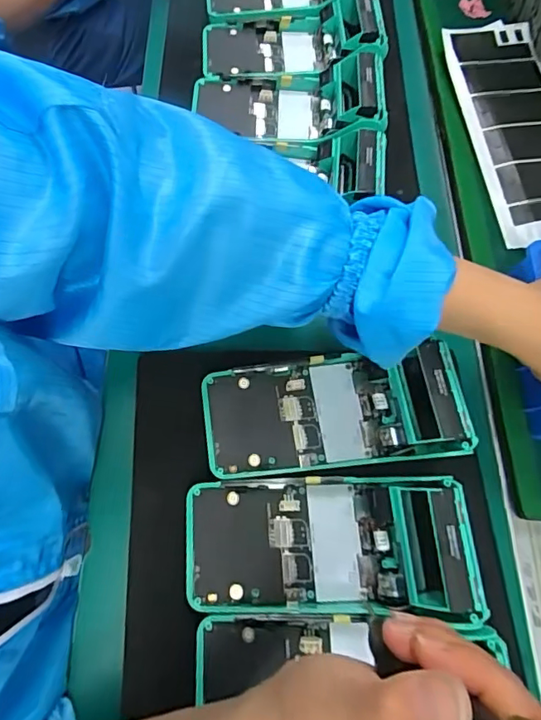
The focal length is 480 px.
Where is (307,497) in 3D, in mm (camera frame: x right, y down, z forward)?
(22, 89, 368)

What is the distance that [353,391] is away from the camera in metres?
0.387

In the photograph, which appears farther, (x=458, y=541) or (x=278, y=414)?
(x=278, y=414)

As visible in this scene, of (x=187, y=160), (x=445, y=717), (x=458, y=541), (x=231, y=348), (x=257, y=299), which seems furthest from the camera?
(x=231, y=348)

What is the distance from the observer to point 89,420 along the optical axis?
350 mm

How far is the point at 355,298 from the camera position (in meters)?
0.281

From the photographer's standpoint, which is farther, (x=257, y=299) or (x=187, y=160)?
(x=257, y=299)

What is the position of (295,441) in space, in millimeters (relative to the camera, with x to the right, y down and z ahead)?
(14, 53, 372)

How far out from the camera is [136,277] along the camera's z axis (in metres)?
0.226

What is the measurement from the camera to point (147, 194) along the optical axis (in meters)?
0.231

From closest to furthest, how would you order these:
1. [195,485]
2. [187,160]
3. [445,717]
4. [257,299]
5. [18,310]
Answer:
[445,717] < [18,310] < [187,160] < [257,299] < [195,485]

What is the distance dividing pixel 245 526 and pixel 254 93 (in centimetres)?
37.0

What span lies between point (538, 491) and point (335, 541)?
0.509 ft

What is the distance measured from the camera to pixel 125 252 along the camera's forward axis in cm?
21.9

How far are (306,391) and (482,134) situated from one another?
303mm

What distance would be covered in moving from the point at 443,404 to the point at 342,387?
7.6cm

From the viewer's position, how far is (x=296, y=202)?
0.837 ft

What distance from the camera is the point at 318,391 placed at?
0.383m

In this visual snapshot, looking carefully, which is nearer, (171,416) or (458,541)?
(458,541)

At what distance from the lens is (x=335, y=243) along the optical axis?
0.274 metres

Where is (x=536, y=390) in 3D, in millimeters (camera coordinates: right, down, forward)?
(197, 16, 409)

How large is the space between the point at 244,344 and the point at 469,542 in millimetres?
188

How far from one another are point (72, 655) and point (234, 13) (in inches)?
22.02
